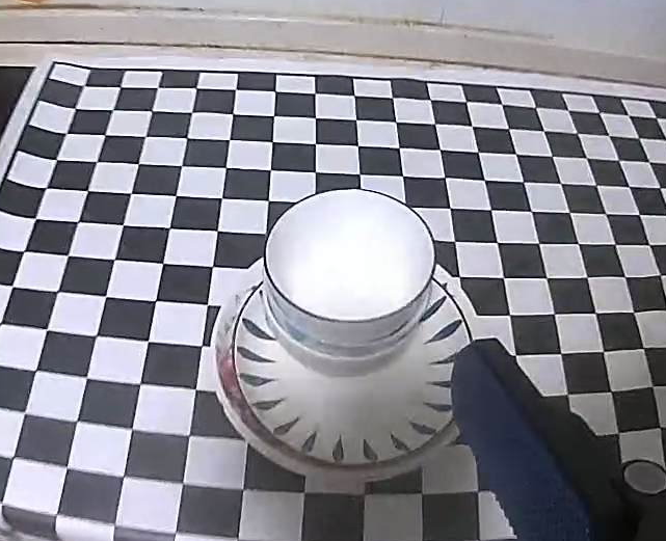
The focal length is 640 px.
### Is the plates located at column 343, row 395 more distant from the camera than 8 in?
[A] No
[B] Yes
[B]

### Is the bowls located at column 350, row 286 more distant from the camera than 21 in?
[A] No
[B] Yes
[A]

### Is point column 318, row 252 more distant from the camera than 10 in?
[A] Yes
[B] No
[A]

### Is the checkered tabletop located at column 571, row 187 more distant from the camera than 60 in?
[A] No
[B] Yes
[A]

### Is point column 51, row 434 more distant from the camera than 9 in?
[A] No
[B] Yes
[B]

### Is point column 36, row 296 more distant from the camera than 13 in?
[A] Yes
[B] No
[A]

